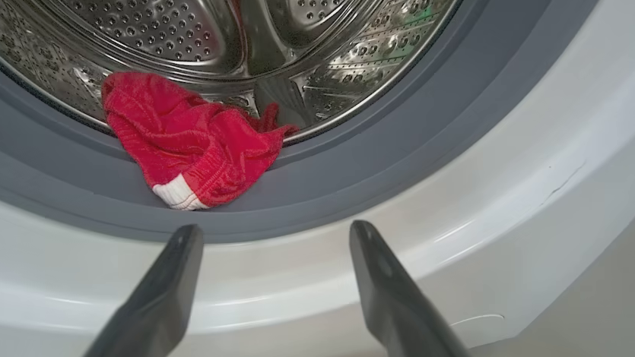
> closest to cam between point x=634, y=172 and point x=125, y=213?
point x=125, y=213
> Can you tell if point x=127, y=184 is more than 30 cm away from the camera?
no
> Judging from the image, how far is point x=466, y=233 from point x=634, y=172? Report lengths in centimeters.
roughly 11.8 cm
